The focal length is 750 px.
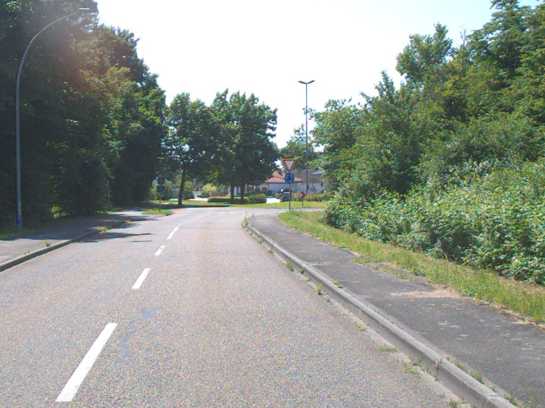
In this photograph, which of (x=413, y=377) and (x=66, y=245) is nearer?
(x=413, y=377)

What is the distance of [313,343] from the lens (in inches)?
299

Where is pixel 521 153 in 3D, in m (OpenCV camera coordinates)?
(8.05, -1.56, 24.78)

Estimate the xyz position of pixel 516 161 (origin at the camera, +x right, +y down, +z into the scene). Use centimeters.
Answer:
(789, -132, 2484)

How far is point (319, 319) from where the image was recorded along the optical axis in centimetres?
901

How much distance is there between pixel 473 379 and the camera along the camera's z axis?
5.83 metres

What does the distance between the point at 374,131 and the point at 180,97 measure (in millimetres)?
39666

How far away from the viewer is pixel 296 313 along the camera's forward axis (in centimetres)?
941

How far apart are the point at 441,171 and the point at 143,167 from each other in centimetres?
4054

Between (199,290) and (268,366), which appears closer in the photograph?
(268,366)

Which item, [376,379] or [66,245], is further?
[66,245]

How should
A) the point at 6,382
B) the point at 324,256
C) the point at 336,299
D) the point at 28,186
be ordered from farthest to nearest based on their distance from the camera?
the point at 28,186, the point at 324,256, the point at 336,299, the point at 6,382

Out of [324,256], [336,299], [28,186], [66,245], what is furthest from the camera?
[28,186]

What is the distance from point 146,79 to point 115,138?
19500 millimetres

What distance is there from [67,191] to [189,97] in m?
27.5

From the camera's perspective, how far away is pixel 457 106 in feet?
142

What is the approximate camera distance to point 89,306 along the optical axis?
977 cm

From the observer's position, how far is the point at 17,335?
26.0 ft

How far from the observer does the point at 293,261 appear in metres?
15.4

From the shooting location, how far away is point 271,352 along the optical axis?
7.14 meters

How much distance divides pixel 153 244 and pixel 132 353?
14.1 m

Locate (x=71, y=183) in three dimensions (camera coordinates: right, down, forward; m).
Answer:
(-12.77, -1.22, 46.62)

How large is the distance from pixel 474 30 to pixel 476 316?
3561 centimetres
